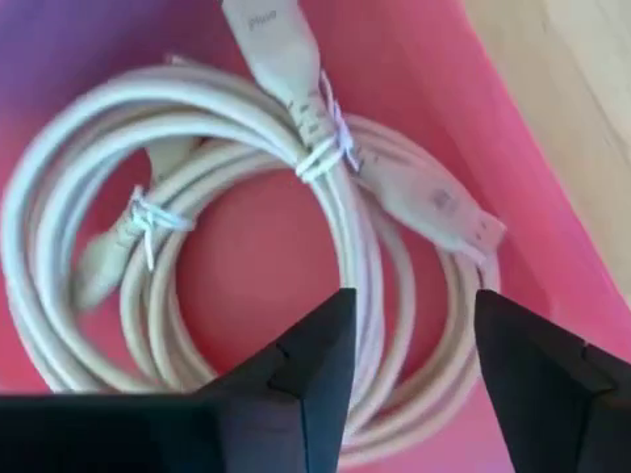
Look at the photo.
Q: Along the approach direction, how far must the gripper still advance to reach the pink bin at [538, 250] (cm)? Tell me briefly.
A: Estimated 5.7 cm.
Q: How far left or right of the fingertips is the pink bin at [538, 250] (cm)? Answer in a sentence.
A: I'd say 5.1 cm to the right.
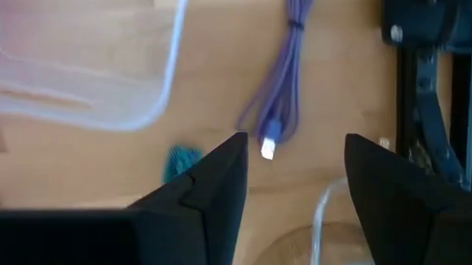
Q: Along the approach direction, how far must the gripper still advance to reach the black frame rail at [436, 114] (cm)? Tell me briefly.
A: Estimated 12.8 cm.
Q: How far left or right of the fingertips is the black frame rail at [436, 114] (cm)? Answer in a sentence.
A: I'd say 12.0 cm to the right.
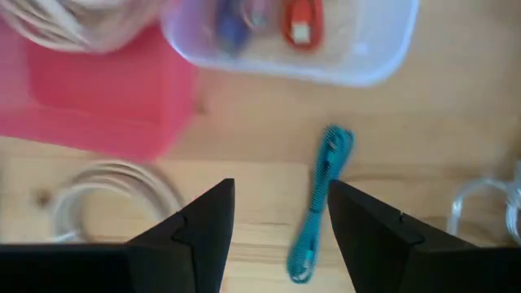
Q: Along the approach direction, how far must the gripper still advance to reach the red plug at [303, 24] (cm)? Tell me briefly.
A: Estimated 12.2 cm.
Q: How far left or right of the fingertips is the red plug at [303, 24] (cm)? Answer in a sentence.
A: I'd say 2.2 cm to the right.
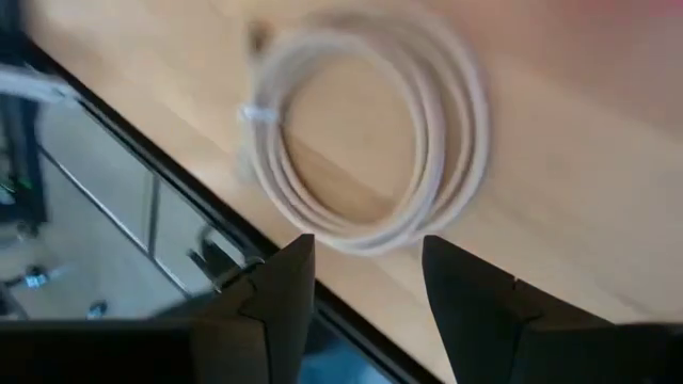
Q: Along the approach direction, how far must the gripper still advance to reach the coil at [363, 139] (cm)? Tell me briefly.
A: Estimated 10.7 cm.
